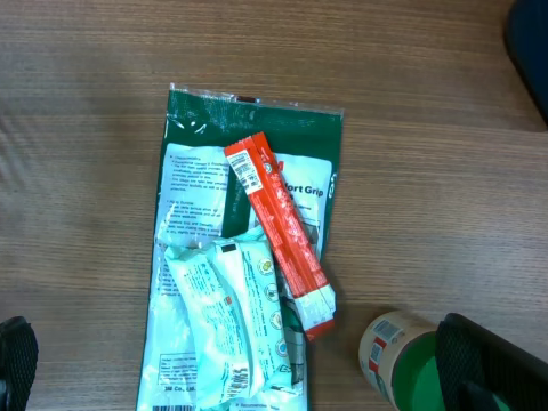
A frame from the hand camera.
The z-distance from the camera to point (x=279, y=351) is 256 millimeters.
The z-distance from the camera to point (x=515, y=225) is 333 millimeters.
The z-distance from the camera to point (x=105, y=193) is 282 millimeters.
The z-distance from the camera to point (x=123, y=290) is 281 millimeters.
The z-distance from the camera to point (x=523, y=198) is 335 millimeters.
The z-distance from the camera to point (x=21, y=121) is 275 millimeters.
